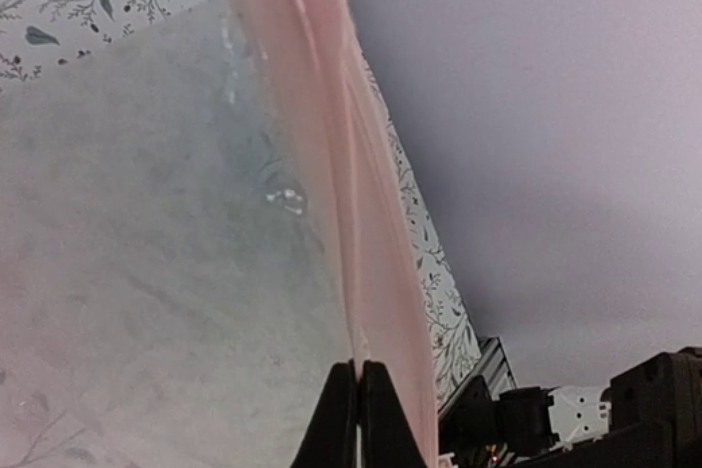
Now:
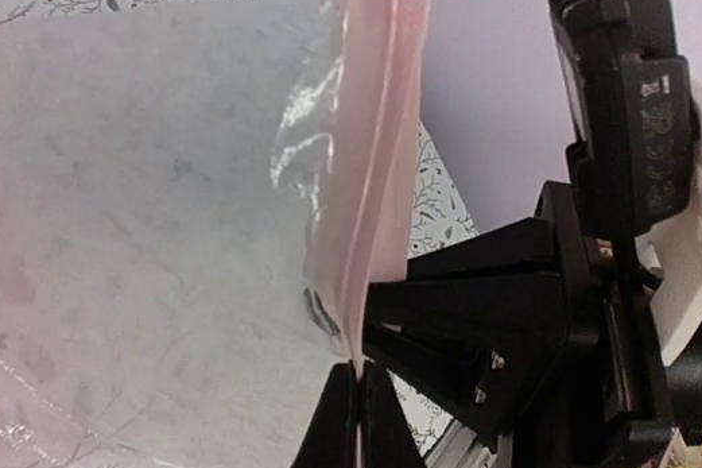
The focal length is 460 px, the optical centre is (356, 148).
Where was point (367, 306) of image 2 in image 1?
moved
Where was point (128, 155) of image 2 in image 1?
[105, 162]
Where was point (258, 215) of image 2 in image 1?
[229, 233]
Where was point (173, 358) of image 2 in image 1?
[131, 369]
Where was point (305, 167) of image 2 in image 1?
[281, 188]
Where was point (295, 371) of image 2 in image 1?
[252, 392]
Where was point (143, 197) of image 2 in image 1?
[116, 206]
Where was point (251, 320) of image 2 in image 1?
[212, 338]
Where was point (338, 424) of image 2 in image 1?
on the gripper
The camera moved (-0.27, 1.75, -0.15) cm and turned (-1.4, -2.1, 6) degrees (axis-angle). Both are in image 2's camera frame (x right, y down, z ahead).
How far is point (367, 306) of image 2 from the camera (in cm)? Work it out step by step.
In image 1: it moved, so can't triangulate
Estimated depth ≈ 13.0 cm
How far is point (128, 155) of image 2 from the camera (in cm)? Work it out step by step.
In image 1: (105, 162)
Lens distortion: too large to triangulate
Estimated depth ≈ 33.9 cm
